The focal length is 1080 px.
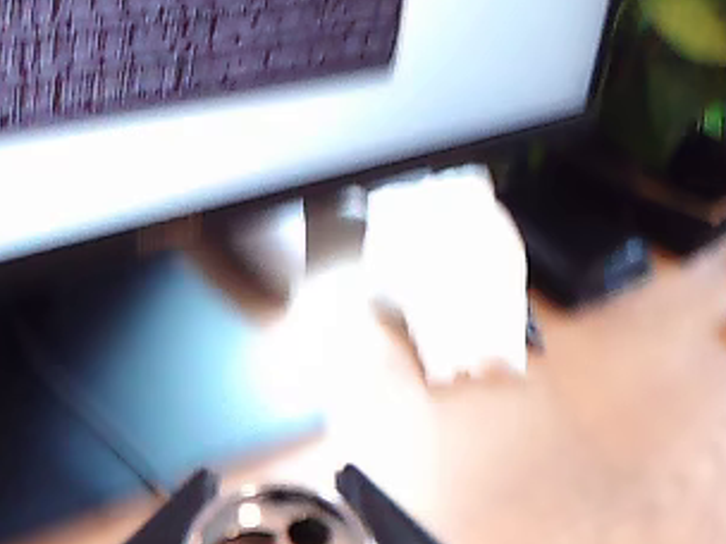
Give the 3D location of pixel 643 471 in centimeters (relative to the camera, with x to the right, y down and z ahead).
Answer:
(13.8, 9.9, 55.4)

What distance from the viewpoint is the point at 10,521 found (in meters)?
0.44

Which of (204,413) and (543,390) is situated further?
(543,390)

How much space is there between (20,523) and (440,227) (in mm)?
288

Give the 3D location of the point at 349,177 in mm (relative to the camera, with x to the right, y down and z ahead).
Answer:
(-6, -44, 499)

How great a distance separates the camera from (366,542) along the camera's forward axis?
10.3 cm

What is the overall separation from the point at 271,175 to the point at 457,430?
0.17m

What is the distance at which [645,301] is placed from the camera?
2.273 ft

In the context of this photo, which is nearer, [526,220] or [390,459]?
[390,459]

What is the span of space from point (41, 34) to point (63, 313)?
0.23 metres

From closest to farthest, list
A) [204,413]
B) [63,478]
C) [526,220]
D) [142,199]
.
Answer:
[142,199], [63,478], [204,413], [526,220]

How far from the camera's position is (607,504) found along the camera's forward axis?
0.53 meters

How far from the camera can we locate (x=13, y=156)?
0.38 metres

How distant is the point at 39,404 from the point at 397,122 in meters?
0.21

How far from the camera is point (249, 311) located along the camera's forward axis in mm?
608

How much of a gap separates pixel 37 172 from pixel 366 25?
157 mm

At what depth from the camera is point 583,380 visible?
23.99 inches

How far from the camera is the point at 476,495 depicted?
0.52 metres

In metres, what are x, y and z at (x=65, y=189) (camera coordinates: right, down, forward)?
(-0.112, -0.031, 0.399)

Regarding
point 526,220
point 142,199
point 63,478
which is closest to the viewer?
point 142,199

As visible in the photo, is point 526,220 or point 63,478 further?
point 526,220

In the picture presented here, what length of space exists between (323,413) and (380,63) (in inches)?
7.03

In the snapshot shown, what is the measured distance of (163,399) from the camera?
1.707ft
